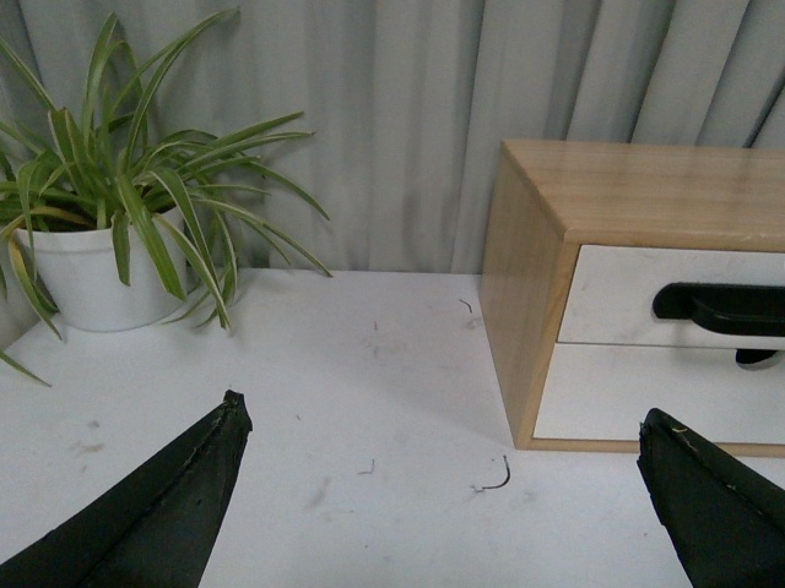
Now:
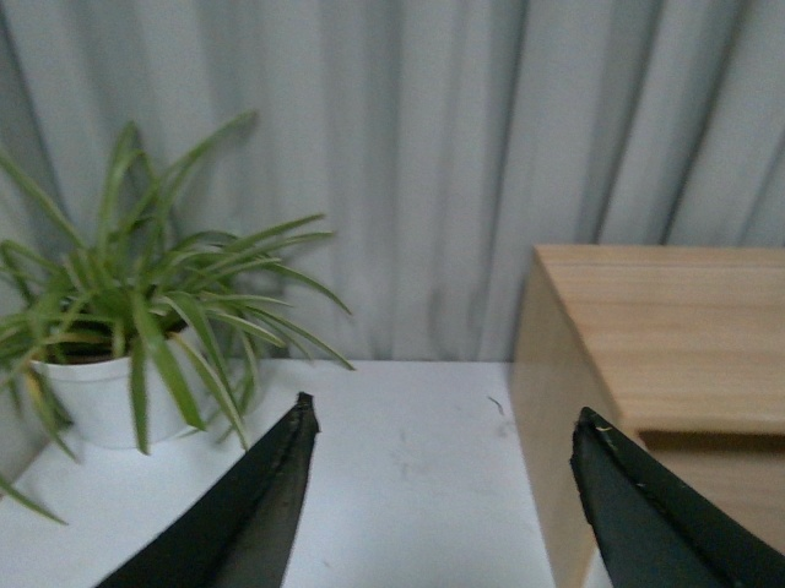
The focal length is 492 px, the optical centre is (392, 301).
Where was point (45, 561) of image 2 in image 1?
[31, 412]
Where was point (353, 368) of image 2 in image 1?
[331, 275]
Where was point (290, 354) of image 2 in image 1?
[269, 261]
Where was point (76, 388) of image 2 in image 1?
[59, 261]
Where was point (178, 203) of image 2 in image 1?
[161, 100]
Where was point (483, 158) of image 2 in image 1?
[456, 58]
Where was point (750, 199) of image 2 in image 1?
[704, 101]
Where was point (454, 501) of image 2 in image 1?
[422, 376]
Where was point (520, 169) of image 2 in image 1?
[490, 67]
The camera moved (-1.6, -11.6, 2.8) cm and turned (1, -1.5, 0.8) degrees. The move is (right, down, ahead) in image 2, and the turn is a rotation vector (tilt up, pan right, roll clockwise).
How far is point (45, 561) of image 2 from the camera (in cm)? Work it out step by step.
Match in image 1: (31, 412)
Lens distortion: small
With the camera's turn undone = (31, 412) rotated by (-1, 1.5, -0.8) degrees = (51, 424)
Shift in y = 424 - 561 = -137 px
Pixels from centre = 424 - 301 = 123 px
Depth = (focal length · move down - pixels from centre · move ahead) / shift = (492 · (-11.6) - 123 · 2.8) / (-137) = (-5707.2 - 344.4) / (-137) = -6051.6 / (-137) = 44.2 cm
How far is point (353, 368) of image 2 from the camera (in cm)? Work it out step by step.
Match in image 1: (331, 275)
Lens distortion: small
With the camera's turn undone = (331, 275) rotated by (-1, 1.5, -0.8) degrees = (344, 284)
Shift in y = 284 - 368 = -84 px
Pixels from centre = 284 - 301 = -17 px
Depth = (focal length · move down - pixels from centre · move ahead) / shift = (492 · (-11.6) - (-17) · 2.8) / (-84) = (-5707.2 - (-47.6)) / (-84) = -5659.6 / (-84) = 67.4 cm
